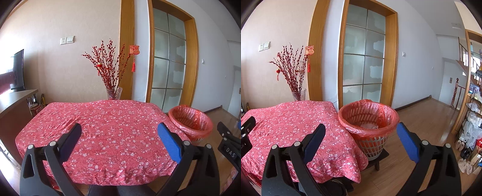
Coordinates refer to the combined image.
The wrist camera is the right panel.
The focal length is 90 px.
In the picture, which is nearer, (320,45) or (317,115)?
(317,115)

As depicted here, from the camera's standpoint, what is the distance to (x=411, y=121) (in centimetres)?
158.9

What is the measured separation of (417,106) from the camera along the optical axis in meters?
2.26

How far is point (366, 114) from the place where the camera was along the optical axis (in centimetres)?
57.5

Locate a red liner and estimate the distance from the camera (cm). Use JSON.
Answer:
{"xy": [369, 119], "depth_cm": 58.2}

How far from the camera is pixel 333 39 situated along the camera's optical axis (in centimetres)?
88.7

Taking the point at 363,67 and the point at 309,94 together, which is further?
the point at 363,67

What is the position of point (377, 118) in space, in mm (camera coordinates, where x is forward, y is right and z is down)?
(557, 100, 126)

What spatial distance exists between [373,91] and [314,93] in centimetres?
117.4

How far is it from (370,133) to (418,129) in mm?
1489

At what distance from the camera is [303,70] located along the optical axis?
1.964ft

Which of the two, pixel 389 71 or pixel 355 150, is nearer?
pixel 355 150

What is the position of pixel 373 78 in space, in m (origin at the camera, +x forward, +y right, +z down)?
(1.728, 0.231, -0.382)

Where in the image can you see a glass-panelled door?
(364, 63)

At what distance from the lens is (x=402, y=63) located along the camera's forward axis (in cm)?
159.1

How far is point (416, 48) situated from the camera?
5.598 ft

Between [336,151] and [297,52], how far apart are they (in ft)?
3.36

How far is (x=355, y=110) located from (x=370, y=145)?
0.764 feet

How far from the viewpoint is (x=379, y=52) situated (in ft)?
5.24
